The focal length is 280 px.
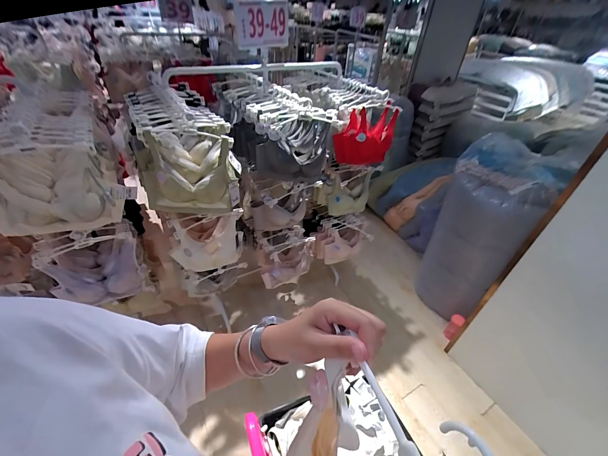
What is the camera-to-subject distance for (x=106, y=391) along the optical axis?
9.05 inches

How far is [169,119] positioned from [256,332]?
2.747 ft

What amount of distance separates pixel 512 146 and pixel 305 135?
1165 millimetres

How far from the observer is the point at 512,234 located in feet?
4.420

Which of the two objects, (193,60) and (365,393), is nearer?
(365,393)

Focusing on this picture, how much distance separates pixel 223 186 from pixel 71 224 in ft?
1.480

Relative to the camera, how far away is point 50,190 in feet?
2.599

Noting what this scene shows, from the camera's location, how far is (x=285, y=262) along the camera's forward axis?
4.985ft

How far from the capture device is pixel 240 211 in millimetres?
1098

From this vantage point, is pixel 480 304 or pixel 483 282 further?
pixel 483 282

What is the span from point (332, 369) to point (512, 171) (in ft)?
5.148

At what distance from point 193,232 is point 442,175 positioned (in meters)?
1.905

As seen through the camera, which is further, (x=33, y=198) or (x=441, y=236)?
(x=441, y=236)

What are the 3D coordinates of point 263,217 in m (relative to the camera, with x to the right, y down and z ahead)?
(-0.193, -0.052, 1.339)

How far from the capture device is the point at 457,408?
1.366m

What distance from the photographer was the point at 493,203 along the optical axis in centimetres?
131.0

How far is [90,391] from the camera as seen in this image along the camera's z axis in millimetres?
214

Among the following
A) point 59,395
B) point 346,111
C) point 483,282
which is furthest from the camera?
point 483,282

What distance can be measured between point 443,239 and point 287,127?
1121 mm

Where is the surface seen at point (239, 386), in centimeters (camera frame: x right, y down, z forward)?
(-31.3, 77.2, 136.3)

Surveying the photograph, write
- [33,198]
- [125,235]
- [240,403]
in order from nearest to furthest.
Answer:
[33,198], [125,235], [240,403]

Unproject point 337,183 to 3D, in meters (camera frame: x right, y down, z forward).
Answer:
(0.166, -0.217, 1.362)

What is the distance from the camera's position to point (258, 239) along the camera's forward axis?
1461 millimetres
